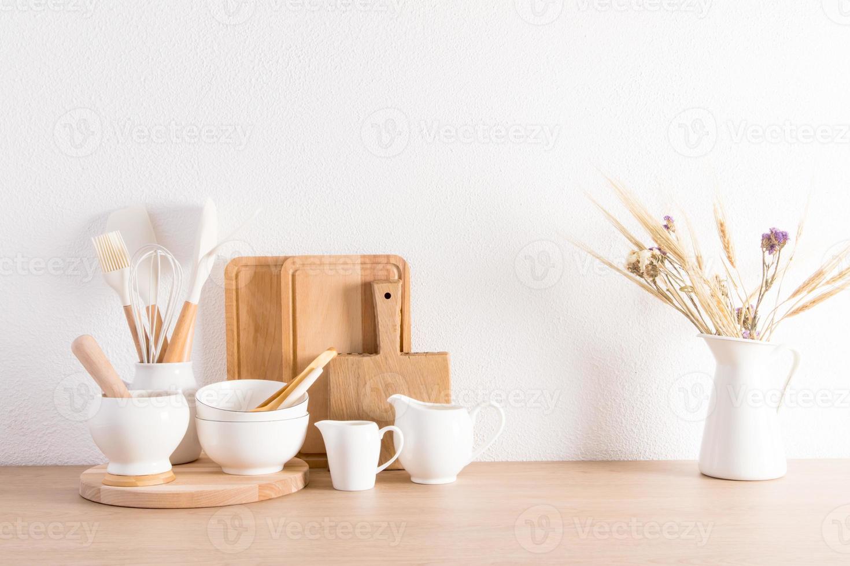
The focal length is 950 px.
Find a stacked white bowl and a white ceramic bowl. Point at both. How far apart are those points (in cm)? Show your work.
Stacked white bowl: at (249, 428), depth ≈ 112.3 cm
White ceramic bowl: at (243, 401), depth ≈ 120.8 cm
Difference in the image plane ≈ 3.1 cm
Depth difference = 120.8 − 112.3 = 8.5 cm
Distance = √(difference in the image plane² + depth difference²) = √(3.1² + 8.5²) = 9.0 cm
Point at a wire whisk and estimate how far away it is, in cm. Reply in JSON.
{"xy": [159, 298], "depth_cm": 127.1}
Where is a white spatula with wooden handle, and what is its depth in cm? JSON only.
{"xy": [199, 280], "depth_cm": 122.6}
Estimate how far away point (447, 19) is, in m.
1.303
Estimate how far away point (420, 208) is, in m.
1.303
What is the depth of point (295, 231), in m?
1.293
